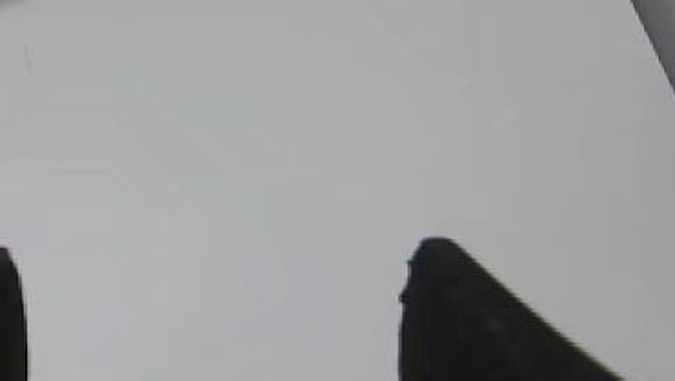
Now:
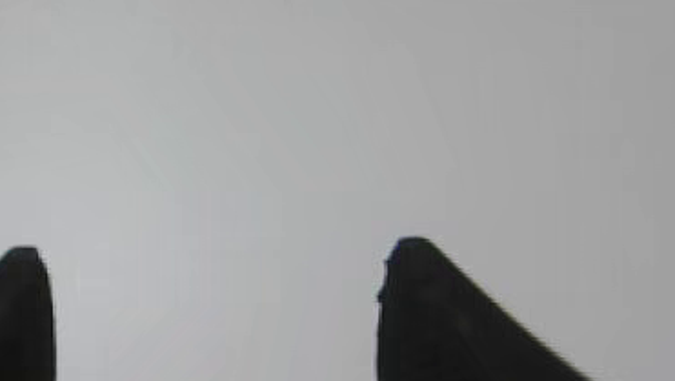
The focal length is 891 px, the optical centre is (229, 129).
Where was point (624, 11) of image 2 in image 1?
[332, 27]
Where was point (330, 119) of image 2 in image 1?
[93, 175]
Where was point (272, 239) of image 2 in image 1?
[59, 301]
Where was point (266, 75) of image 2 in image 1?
[23, 147]
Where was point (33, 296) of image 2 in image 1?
on the gripper
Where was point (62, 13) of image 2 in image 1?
out of view
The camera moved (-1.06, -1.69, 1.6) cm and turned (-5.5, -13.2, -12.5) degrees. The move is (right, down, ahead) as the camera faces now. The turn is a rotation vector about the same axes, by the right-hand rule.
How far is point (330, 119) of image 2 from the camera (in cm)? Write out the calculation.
Match in image 1: (93, 175)
Lens distortion: small
With the camera's turn undone = (93, 175) rotated by (5.5, 13.2, 12.5) degrees = (301, 82)
Shift in y = 82 - 119 = -37 px
Pixels from centre = 82 - 129 = -47 px
Depth = (focal length · move down - pixels from centre · move ahead) / shift = (891 · (-1.69) - (-47) · 1.6) / (-37) = (-1505.79 - (-75.2)) / (-37) = -1430.59 / (-37) = 38.7 cm
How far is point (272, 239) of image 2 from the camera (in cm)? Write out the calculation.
Match in image 1: (59, 301)
Lens distortion: small
With the camera's turn undone = (59, 301) rotated by (5.5, 13.2, 12.5) degrees = (243, 194)
Shift in y = 194 - 239 = -45 px
Pixels from centre = 194 - 129 = 65 px
Depth = (focal length · move down - pixels from centre · move ahead) / shift = (891 · (-1.69) - 65 · 1.6) / (-45) = (-1505.79 - 104) / (-45) = -1609.79 / (-45) = 35.8 cm
